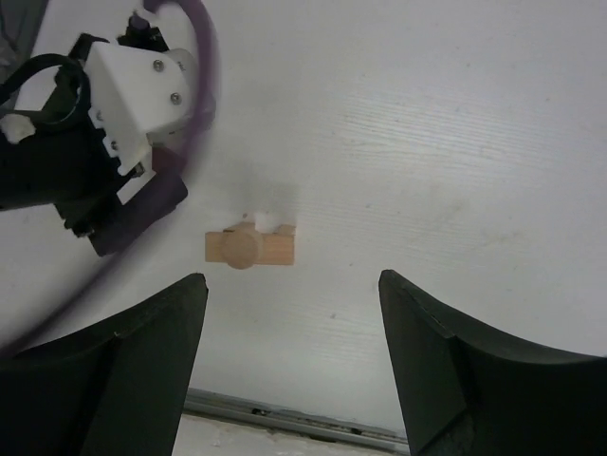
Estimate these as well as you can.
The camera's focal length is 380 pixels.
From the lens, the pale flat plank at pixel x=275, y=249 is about 31 centimeters away.
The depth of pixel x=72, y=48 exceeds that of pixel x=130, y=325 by 15 centimeters.
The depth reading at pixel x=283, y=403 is 42 centimeters.
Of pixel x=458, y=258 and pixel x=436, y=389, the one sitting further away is pixel x=458, y=258.
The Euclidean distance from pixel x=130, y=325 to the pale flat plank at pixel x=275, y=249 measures 22 centimeters.
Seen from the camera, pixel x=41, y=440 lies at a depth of 6 centimeters.
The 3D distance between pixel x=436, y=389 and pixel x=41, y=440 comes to 8 centimeters.
